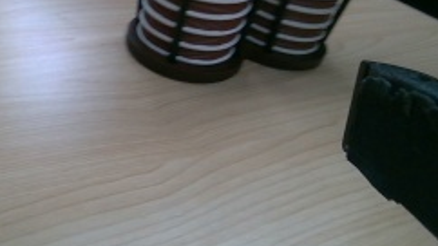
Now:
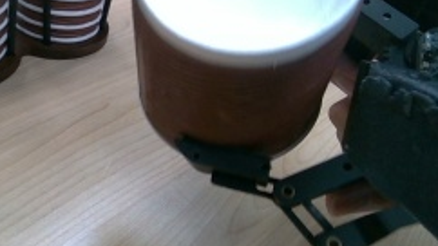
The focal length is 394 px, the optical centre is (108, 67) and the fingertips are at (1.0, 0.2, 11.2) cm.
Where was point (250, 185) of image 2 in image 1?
out of view
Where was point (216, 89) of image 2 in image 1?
out of view
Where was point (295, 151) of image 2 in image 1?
out of view
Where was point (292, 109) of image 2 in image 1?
out of view
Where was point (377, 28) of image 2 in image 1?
out of view
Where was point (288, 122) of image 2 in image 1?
out of view
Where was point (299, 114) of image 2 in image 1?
out of view
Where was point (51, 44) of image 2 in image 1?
[272, 52]
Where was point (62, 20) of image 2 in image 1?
[289, 31]
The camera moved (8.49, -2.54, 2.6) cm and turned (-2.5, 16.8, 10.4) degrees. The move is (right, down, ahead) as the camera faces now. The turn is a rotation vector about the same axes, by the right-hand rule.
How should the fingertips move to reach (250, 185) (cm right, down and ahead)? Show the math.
In image 1: out of view, so can't triangulate
Estimated depth ≈ 16.2 cm
Right of the camera = (x - centre x) · depth / focal length = (250 - 108) · 16.2 / 394 = 5.8 cm
Down from the camera = (y - centre y) · depth / focal length = (185 - 67) · 16.2 / 394 = 4.9 cm
From the fingertips = (right, down, depth) - fingertips = (5.8, 4.9, 16.2) - (1.0, 0.2, 11.2) = (4.8, 4.7, 5.0) cm
Is that point where the fingertips would close? no
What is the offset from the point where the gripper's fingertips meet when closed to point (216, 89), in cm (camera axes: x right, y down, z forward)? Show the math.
In image 1: out of view, so can't triangulate
Estimated depth ≈ 12.2 cm
Right of the camera = (x - centre x) · depth / focal length = (216 - 108) · 12.2 / 394 = 3.3 cm
Down from the camera = (y - centre y) · depth / focal length = (89 - 67) · 12.2 / 394 = 0.7 cm
From the fingertips = (right, down, depth) - fingertips = (3.3, 0.7, 12.2) - (1.0, 0.2, 11.2) = (2.3, 0.5, 1.0) cm
Is that point where the fingertips would close? maybe
